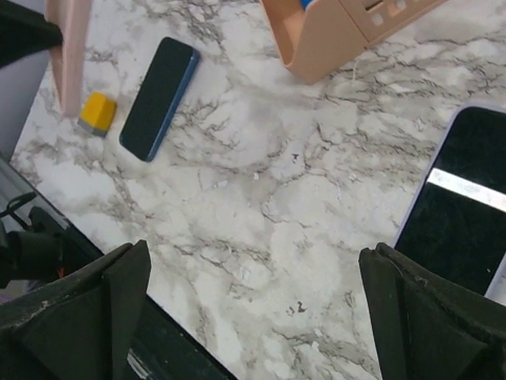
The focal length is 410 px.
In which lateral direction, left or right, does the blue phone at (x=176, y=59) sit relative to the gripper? I'm going with left.
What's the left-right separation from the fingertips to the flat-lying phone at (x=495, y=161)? Something like 16.1 cm right.
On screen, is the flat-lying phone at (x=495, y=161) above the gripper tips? Yes.
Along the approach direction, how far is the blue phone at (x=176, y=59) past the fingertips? About 35.5 cm along the axis.
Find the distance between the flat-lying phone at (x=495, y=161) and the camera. I'd estimate 28.4 cm.
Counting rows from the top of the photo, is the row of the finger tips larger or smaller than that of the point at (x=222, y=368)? The row number is smaller for the finger tips.
